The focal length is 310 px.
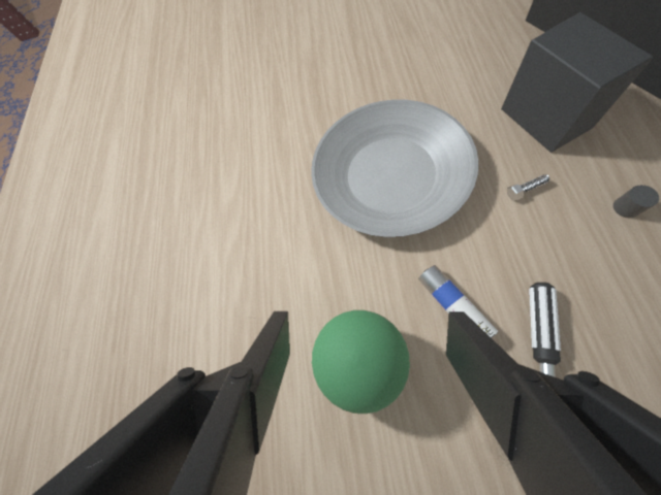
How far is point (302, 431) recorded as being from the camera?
0.765 ft

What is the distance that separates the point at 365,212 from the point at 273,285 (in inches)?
4.16

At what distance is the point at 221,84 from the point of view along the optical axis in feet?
1.278

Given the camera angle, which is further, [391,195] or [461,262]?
[391,195]

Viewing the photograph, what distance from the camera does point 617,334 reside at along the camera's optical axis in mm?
222

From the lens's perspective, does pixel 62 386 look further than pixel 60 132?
No

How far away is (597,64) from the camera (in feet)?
0.731

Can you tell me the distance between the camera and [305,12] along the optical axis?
1.356 feet

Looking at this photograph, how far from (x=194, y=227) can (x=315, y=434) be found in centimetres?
22.2

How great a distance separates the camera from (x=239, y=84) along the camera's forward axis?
384 millimetres

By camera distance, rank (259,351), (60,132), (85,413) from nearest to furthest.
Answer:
(259,351), (85,413), (60,132)

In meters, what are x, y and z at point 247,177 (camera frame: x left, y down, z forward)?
(0.088, -0.074, 0.329)

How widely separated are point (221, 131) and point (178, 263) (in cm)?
16.2

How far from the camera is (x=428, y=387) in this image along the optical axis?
230 mm

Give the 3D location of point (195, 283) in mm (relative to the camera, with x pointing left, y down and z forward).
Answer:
(128, 34, 294)

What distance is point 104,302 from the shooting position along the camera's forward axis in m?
0.303

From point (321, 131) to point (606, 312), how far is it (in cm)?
29.5
